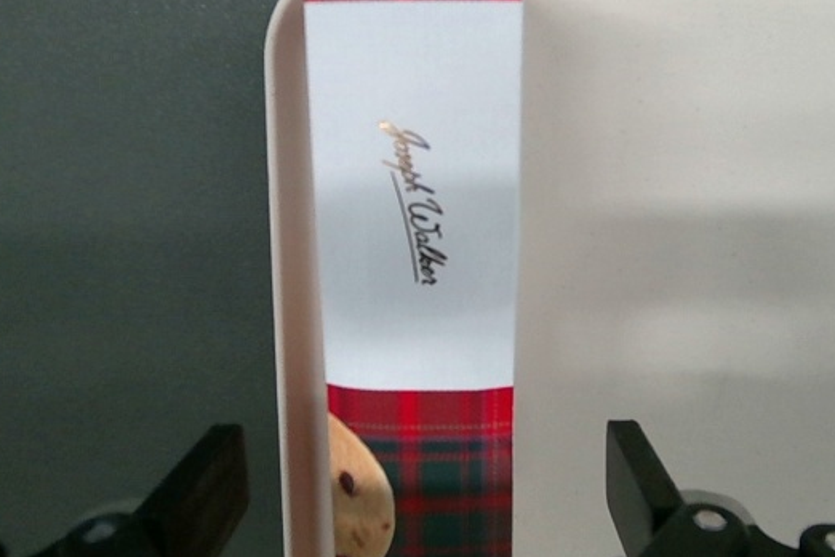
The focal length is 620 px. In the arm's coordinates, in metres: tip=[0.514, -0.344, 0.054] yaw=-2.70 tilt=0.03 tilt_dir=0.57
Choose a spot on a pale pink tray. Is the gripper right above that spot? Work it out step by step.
Pale pink tray: pixel (719, 234)
Spot straight below the gripper: (420, 424)
Error right in the image ≈ 0.093 m
Error up in the image ≈ 0.041 m
Image right, in the arm's axes = (cos(yaw), sin(yaw)) = (cos(-2.70), sin(-2.70)) = (-0.904, -0.427)
Image up, in the arm's axes = (-sin(yaw), cos(yaw)) = (0.427, -0.904)
Move = error right × image right + error up × image up = 0.093 × (-0.904, -0.427) + 0.041 × (0.427, -0.904) = (-0.067, -0.077) m
New position = tip + move = (0.514, -0.344) + (-0.067, -0.077) = (0.447, -0.421) m
Distance to move = √((-0.067)² + (-0.077)²) = 0.102 m
Lined up (within 0.02 m)? 0.102 ≥ 0.02, so no
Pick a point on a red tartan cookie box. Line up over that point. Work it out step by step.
Red tartan cookie box: pixel (415, 268)
Spot straight below the gripper: (420, 424)
Error right in the image ≈ 0.004 m
Error up in the image ≈ 0.052 m
Image right, in the arm's axes = (cos(yaw), sin(yaw)) = (cos(-2.70), sin(-2.70)) = (-0.904, -0.427)
Image up, in the arm's axes = (-sin(yaw), cos(yaw)) = (0.427, -0.904)
Move = error right × image right + error up × image up = 0.004 × (-0.904, -0.427) + 0.052 × (0.427, -0.904) = (0.019, -0.049) m
New position = tip + move = (0.514, -0.344) + (0.019, -0.049) = (0.533, -0.393) m
Distance to move = √(0.019² + (-0.049)²) = 0.053 m
Lined up to begin with (within 0.02 m)? 0.053 ≥ 0.02, so no
